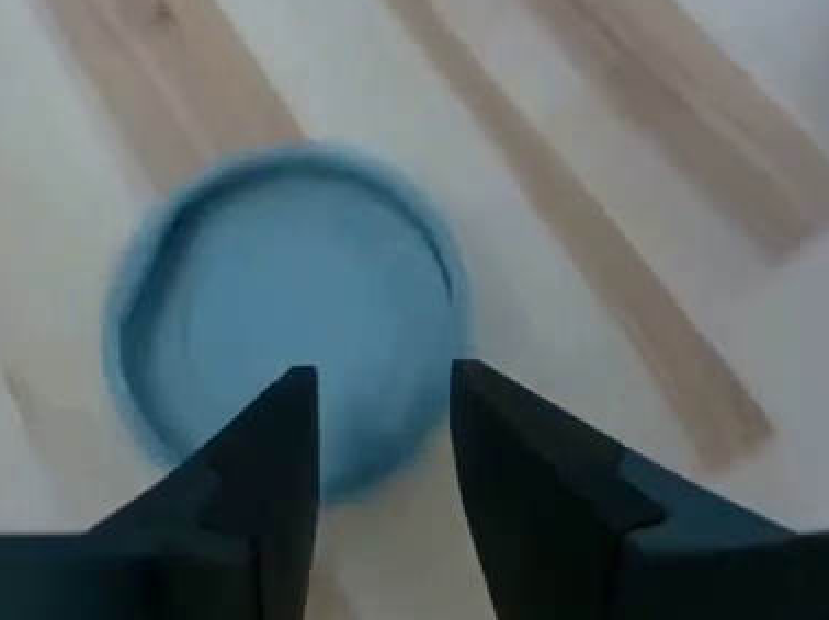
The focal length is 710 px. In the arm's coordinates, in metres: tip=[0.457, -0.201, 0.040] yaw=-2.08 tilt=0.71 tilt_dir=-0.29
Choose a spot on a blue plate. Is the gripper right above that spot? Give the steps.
Blue plate: pixel (281, 325)
Spot straight below the gripper: (390, 406)
Offset right in the image ~ -0.019 m
Offset up in the image ~ 0.016 m
Image right, in the arm's axes = (cos(yaw), sin(yaw)) = (cos(-2.08), sin(-2.08)) = (-0.487, -0.873)
Image up, in the arm's axes = (-sin(yaw), cos(yaw)) = (0.873, -0.487)
Move = offset right * image right + offset up * image up = -0.019 * (-0.487, -0.873) + 0.016 * (0.873, -0.487) = (0.023, 0.009) m
Target = tip + move = (0.457, -0.201) + (0.023, 0.009) = (0.480, -0.192) m
Distance to move = sqrt(0.023**2 + 0.009**2) = 0.025 m
Lined up (within 0.02 m)? 0.025 >= 0.02, so no
